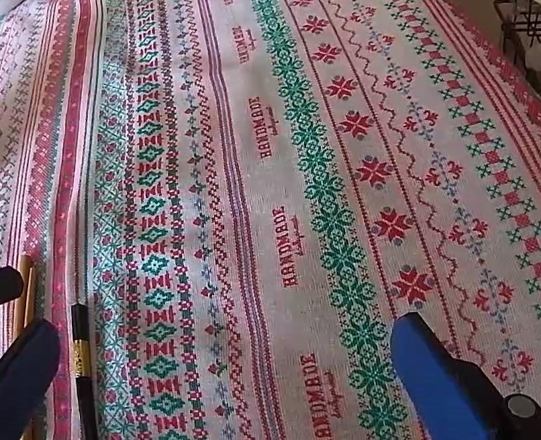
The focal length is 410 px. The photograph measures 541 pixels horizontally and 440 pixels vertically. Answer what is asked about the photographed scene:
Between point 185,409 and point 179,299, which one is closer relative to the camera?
point 185,409

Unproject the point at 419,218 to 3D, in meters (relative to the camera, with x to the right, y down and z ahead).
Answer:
(0.067, 0.000, 0.179)

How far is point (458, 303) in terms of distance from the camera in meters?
0.158

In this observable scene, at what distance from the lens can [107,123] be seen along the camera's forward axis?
26.9 centimetres

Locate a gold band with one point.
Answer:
(80,355)

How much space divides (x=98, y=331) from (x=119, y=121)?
0.143 metres

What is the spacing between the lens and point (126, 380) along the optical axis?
0.185 metres

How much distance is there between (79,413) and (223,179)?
150mm

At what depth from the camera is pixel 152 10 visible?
1.004 ft

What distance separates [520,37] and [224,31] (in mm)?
280

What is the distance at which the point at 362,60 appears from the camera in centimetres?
22.6

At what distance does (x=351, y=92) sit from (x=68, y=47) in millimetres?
273

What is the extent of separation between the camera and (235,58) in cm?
25.6

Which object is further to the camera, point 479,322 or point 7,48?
point 7,48

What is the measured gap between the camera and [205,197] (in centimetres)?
22.0

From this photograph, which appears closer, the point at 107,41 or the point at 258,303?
the point at 258,303

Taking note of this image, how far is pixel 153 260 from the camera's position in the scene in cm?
21.3

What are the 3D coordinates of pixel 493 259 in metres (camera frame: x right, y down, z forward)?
(0.096, 0.017, 0.160)
